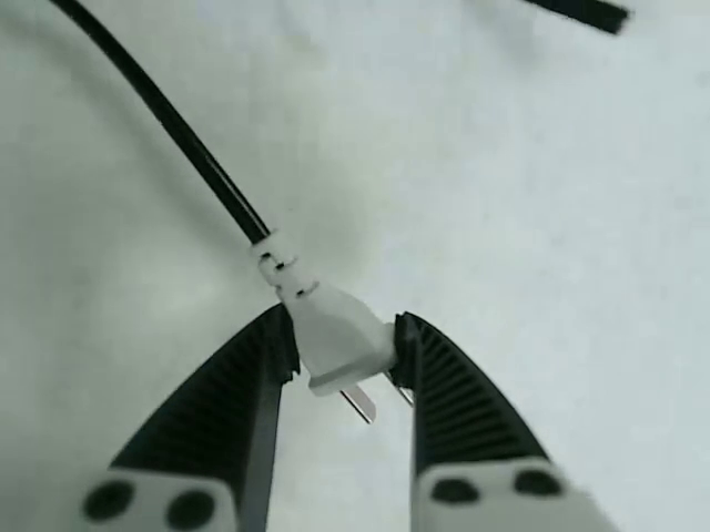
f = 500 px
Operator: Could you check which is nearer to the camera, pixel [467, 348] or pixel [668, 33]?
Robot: Pixel [668, 33]
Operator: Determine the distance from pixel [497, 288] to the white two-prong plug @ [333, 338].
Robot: 5.5cm
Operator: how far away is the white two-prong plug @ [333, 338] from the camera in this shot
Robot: 12.3cm
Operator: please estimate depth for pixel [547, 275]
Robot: 14.6cm
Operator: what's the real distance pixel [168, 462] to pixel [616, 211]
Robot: 12.6cm
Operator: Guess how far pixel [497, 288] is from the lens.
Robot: 14.8cm
